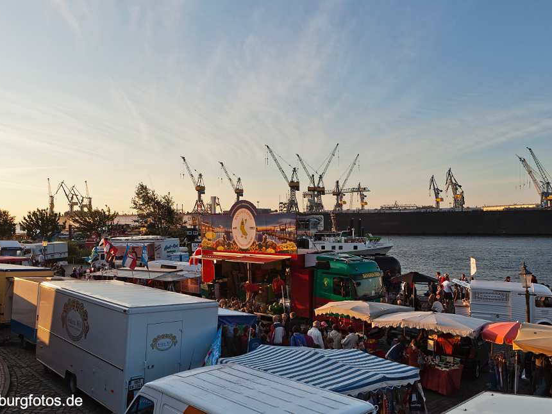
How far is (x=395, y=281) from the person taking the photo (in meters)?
23.8

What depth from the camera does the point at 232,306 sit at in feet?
59.8

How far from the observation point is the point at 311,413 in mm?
4521

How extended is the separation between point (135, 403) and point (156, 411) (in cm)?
55

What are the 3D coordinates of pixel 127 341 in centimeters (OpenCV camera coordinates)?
(-295, 269, 807)

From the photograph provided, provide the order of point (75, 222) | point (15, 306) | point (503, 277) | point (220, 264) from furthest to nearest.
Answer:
point (75, 222), point (503, 277), point (220, 264), point (15, 306)

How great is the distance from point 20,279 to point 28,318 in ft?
5.05

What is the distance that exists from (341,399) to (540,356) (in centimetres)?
752

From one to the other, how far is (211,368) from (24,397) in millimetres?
6671

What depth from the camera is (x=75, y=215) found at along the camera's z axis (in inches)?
2892

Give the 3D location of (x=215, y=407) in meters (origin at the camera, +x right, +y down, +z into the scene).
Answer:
(-0.70, 2.33, 4.69)

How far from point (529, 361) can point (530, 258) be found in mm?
67720

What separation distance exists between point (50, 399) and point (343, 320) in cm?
908

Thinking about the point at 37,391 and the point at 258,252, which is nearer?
the point at 37,391

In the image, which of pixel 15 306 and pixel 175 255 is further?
pixel 175 255

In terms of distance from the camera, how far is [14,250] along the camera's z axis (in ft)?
124

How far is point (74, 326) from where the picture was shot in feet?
32.5

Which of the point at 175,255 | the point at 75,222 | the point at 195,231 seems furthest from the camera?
the point at 195,231

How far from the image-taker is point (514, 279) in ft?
146

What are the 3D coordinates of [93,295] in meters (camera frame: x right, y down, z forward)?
(-4.37, 2.12, 9.73)

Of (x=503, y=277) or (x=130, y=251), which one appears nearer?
(x=130, y=251)

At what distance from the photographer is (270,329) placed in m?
12.8

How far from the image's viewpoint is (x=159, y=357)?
8586mm
